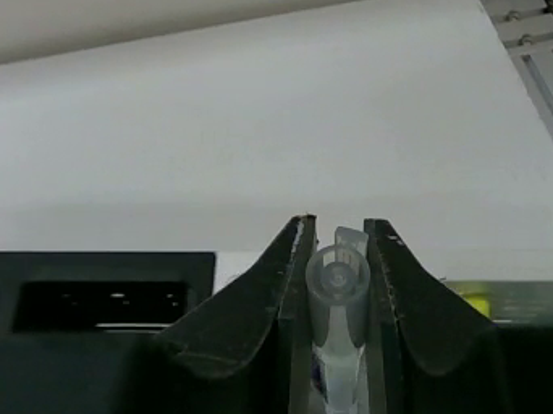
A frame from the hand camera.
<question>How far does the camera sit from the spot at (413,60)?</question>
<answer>around 50.3 cm</answer>
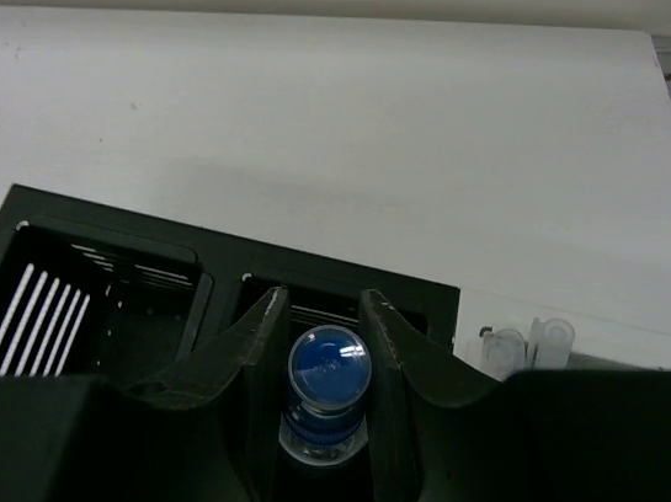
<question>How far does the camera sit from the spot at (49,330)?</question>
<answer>around 22.7 cm</answer>
